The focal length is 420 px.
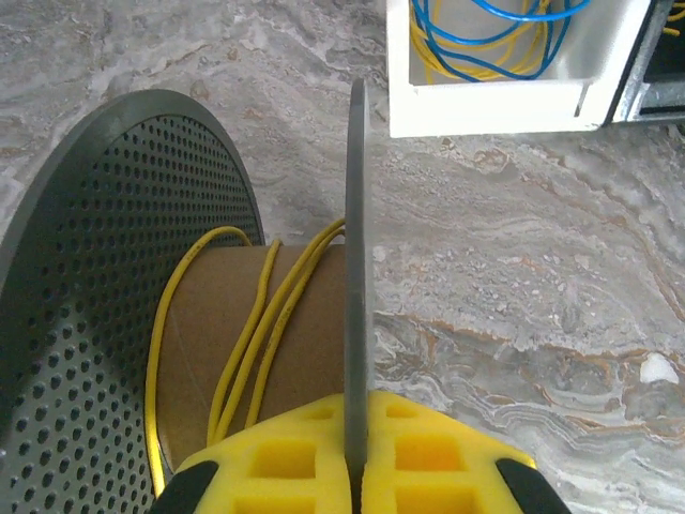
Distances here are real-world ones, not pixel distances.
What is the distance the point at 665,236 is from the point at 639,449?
0.13 metres

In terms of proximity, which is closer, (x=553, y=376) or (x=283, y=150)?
(x=553, y=376)

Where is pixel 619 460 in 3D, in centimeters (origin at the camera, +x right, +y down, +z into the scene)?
(15.9, 11.9, 24.2)

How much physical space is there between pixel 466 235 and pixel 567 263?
6.4 centimetres

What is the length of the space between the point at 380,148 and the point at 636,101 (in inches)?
5.71

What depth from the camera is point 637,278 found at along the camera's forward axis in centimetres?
25.4

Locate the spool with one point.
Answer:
(107, 278)

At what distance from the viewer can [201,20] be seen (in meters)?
0.30

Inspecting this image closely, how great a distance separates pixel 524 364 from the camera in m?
0.25

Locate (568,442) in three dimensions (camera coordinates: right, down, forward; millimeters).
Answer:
(131, 109, 246)

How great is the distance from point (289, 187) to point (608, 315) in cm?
21.4

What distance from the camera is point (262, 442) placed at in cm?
7.0

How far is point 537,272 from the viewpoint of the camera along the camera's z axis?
25.9 cm

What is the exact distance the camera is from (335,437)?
0.232 ft

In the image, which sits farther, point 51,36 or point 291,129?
point 51,36

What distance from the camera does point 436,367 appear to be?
256 mm

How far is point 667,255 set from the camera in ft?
0.83

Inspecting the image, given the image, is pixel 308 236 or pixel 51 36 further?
pixel 51 36
